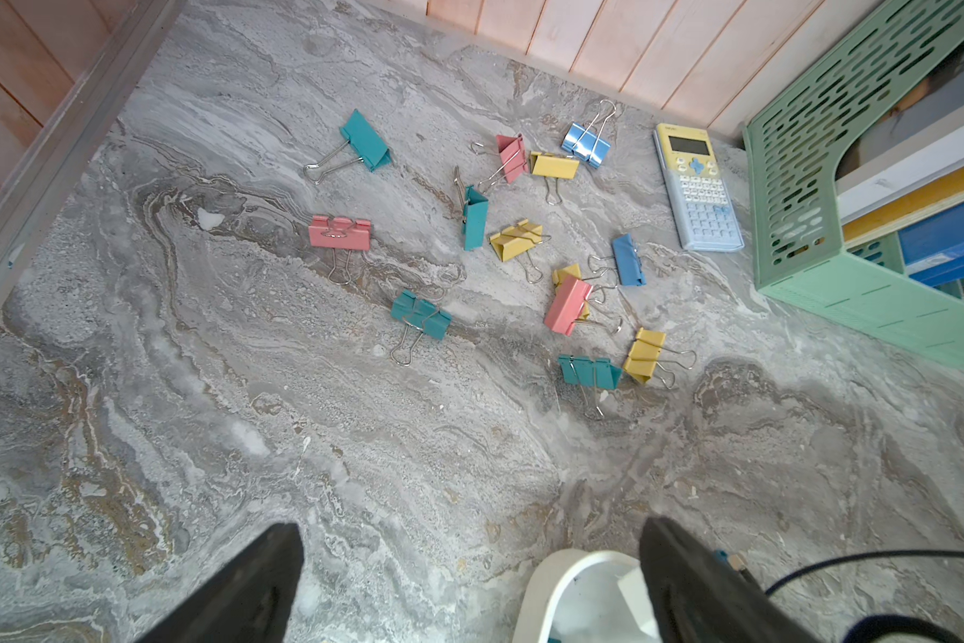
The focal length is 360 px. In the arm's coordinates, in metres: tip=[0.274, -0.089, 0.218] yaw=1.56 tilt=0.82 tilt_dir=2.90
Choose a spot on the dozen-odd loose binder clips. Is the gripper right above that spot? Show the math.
Dozen-odd loose binder clips: at (421, 315)
Where the gripper would land: (409, 484)
Offset right in the picture ≈ 0.003 m
Offset up in the picture ≈ 0.125 m
Picture right, in the arm's axes = (cos(yaw), sin(yaw)) = (cos(1.56), sin(1.56)) = (0.011, 1.000)
Picture up, in the arm's axes = (-sin(yaw), cos(yaw)) = (-1.000, 0.011)
Move = offset right * picture right + offset up * picture up = 0.003 * (0.011, 1.000) + 0.125 * (-1.000, 0.011) = (-0.125, 0.004) m
New position = tip + move = (0.274, -0.089) + (-0.125, 0.004) = (0.149, -0.085) m
Distance to move = sqrt((-0.125)^2 + 0.004^2) = 0.125 m
Lined up (within 0.02 m)? 0.125 >= 0.02, so no
